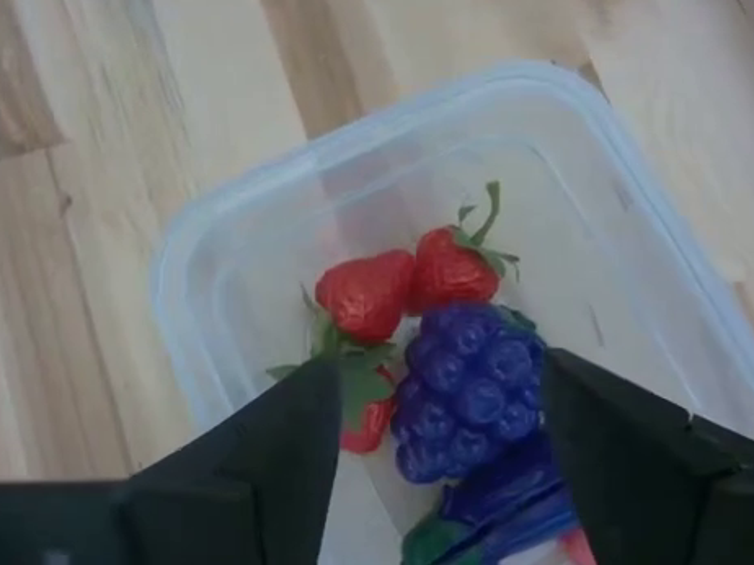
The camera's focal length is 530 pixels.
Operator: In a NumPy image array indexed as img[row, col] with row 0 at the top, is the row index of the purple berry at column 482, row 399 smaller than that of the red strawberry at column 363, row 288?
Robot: no
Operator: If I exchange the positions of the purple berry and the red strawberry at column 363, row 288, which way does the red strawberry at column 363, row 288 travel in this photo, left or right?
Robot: right
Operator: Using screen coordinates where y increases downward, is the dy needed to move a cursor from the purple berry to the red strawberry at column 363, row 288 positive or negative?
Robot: negative
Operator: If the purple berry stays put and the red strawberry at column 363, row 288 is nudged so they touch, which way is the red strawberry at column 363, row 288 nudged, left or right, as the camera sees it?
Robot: right
